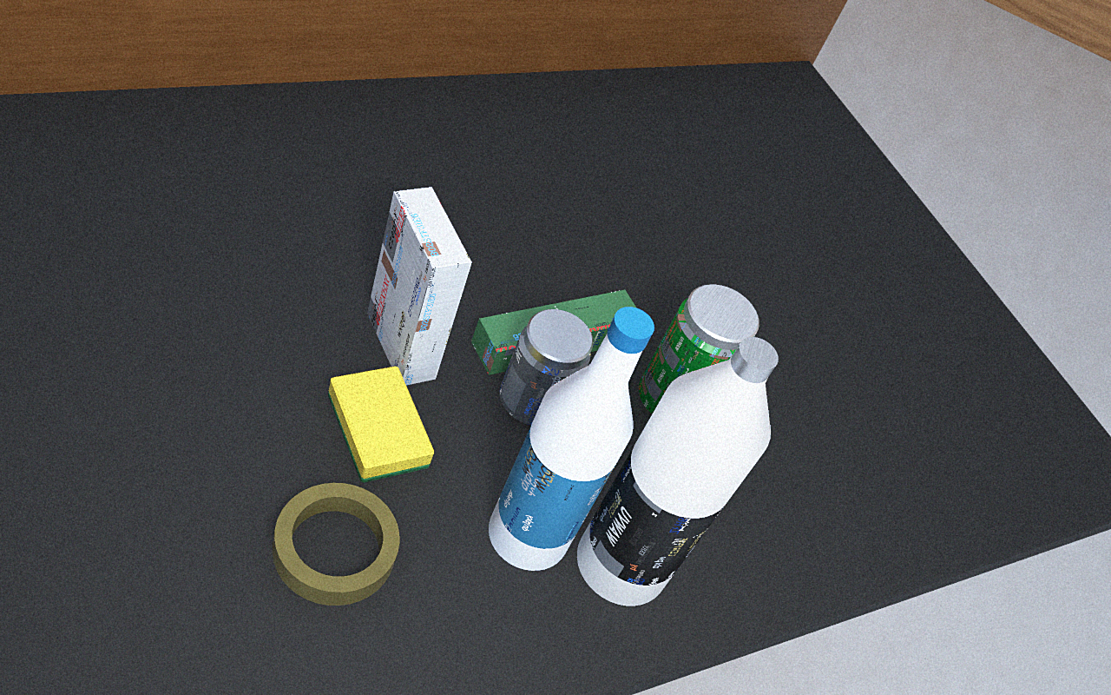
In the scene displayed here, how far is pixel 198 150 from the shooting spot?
119.4 cm

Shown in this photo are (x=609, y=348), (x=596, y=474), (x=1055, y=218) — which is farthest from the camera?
(x=1055, y=218)

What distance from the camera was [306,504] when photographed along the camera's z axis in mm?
931

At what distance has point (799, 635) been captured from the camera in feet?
3.407

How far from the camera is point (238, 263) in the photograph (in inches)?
43.66

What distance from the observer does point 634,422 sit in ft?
3.670

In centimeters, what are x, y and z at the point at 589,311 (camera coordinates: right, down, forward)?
(3.6, -3.8, 114.6)

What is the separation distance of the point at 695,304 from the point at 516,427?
0.213 m

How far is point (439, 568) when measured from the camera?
95.3 centimetres

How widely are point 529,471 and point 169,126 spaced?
62.0cm

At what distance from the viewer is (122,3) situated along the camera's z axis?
3.743 ft

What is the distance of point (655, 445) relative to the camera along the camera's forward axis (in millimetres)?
840

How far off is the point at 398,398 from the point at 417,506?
0.105 m

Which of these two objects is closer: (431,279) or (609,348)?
(609,348)

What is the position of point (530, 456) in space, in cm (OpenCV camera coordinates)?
(-2.0, 8.8, 88.0)

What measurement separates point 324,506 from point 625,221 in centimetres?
54.6

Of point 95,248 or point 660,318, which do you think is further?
point 660,318
